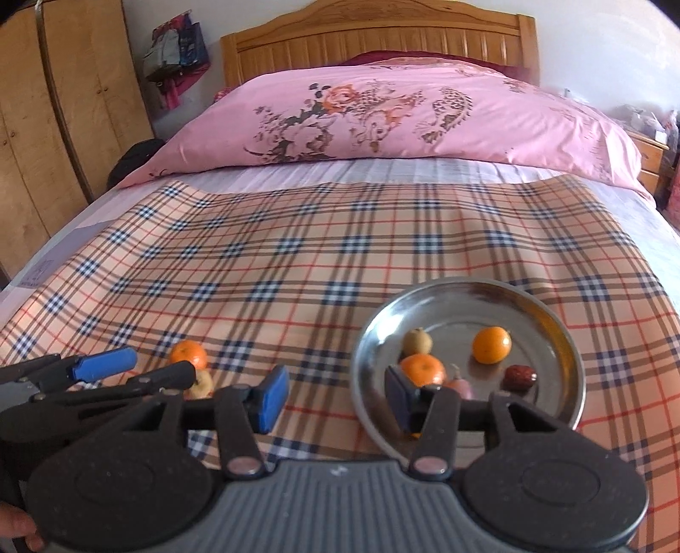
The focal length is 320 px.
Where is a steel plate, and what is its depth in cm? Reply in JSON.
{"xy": [459, 314], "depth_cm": 31.0}
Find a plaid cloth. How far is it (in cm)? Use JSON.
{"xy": [297, 264], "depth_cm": 42.3}
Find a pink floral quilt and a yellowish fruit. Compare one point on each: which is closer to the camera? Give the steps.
Pink floral quilt: at (404, 111), depth ≈ 67.5 cm
Yellowish fruit: at (417, 341), depth ≈ 27.8 cm
Depths: 27.8 < 67.5
Answer: yellowish fruit
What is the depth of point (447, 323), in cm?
31.1
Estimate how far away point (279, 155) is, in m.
0.76
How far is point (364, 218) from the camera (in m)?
0.47
